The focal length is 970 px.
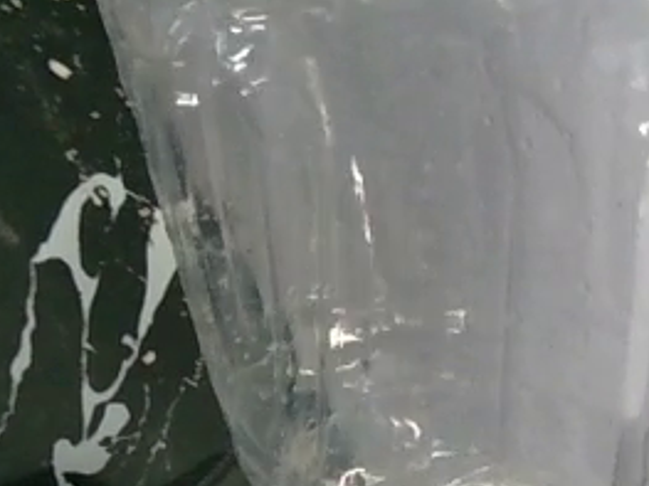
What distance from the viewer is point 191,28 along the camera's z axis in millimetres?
147

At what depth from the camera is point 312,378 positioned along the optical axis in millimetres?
150

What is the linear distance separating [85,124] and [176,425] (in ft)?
0.162

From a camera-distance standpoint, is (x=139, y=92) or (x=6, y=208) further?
(x=139, y=92)

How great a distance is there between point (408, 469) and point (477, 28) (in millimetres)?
65

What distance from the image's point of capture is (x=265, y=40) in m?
0.144

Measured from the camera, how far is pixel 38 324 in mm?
140

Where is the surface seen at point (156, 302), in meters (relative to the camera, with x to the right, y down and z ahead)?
(-0.027, 0.010, 0.162)

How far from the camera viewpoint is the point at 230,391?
168 millimetres

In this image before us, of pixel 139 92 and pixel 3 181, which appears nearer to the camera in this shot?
pixel 3 181

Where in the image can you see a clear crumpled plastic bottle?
(423, 198)

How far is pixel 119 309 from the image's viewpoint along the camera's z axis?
15.5 cm

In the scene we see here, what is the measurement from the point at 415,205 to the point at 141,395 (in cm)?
5.3

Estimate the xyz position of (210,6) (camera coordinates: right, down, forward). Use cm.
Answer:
(-1.5, -3.3, 14.6)

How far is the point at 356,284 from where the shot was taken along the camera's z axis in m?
0.148

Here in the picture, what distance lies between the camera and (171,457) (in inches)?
6.27

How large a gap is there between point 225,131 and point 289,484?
5.5 cm
